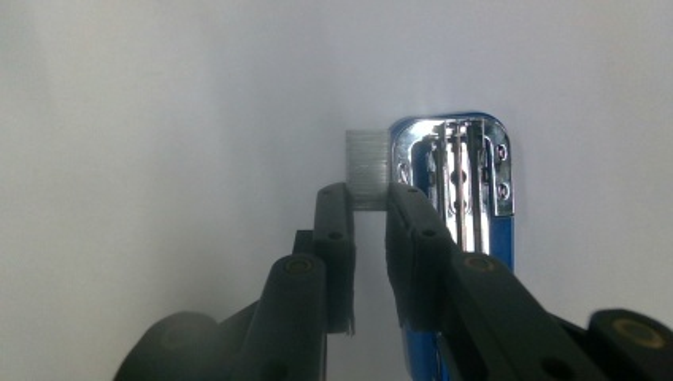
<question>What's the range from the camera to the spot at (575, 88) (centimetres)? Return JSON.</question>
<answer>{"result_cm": 16.1}</answer>
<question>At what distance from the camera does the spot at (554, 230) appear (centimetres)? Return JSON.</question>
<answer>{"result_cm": 16.5}</answer>
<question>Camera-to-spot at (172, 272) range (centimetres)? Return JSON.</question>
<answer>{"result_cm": 19.0}</answer>
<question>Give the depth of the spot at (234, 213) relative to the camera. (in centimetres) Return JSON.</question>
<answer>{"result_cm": 18.4}</answer>
